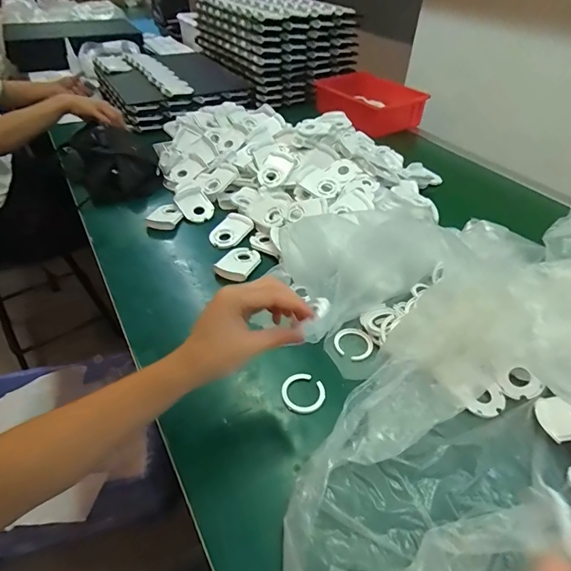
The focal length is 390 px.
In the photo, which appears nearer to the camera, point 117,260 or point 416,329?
point 416,329

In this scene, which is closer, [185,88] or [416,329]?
[416,329]

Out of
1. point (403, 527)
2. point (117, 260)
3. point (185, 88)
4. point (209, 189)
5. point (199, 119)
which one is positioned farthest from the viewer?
point (185, 88)

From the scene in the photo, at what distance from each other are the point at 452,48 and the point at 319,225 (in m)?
1.632

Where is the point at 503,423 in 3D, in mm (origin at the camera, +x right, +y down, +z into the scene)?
(245, 155, 436)

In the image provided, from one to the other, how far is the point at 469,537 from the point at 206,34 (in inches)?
63.56

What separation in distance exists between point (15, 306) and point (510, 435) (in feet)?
6.219

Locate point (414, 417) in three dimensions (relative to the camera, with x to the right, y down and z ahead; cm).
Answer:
(14.4, 14.7, 43.4)

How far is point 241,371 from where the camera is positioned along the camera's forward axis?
483 millimetres

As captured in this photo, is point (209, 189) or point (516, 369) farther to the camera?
point (209, 189)

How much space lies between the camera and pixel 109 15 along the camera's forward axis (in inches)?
78.92

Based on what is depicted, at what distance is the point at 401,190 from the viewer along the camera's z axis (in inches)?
31.76

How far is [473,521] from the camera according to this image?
14.12 inches

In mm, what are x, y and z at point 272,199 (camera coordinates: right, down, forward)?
(-25, -165, 741)

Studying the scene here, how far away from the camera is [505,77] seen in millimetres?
1756

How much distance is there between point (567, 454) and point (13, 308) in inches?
76.96

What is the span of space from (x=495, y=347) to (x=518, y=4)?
1.740 metres

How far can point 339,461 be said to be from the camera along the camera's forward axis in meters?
0.388

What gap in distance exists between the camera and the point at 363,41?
51.24 inches

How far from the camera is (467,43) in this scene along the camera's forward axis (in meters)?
1.677

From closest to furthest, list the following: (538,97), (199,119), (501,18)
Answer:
(199,119), (501,18), (538,97)

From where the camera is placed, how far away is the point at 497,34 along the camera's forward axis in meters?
1.635
